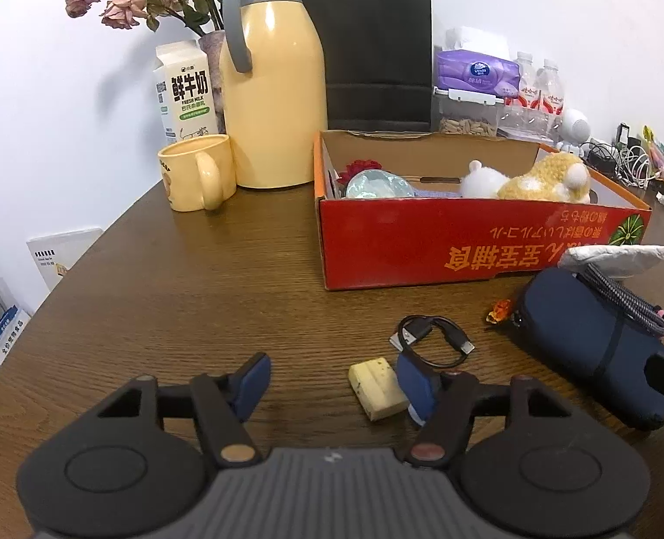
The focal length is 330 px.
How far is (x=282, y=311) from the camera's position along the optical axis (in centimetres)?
22.4

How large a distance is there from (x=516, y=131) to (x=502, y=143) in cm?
16.2

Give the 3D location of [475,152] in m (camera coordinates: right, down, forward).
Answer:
(0.194, -0.161, 0.391)

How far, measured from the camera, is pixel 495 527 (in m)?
0.035

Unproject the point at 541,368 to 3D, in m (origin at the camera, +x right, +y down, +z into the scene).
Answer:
(0.131, 0.061, 0.165)

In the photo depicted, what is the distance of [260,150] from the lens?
377 millimetres

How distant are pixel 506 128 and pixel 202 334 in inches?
23.22

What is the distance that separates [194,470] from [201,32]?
58.7 cm

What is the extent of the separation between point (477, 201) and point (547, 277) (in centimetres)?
7.2

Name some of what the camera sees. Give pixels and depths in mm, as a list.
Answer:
- matching mug [198,171]: 321 mm
- milk carton [185,97]: 405 mm

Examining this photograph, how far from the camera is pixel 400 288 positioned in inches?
9.28

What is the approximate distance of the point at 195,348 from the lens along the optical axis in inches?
7.76

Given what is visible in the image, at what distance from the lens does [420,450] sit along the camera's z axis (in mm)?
59

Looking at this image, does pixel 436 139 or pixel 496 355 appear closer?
pixel 496 355

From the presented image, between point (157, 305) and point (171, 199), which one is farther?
point (171, 199)

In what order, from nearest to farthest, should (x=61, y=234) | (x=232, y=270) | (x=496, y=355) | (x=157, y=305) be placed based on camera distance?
1. (x=496, y=355)
2. (x=157, y=305)
3. (x=232, y=270)
4. (x=61, y=234)

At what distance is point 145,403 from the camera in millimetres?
73

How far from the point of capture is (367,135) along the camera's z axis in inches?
14.88
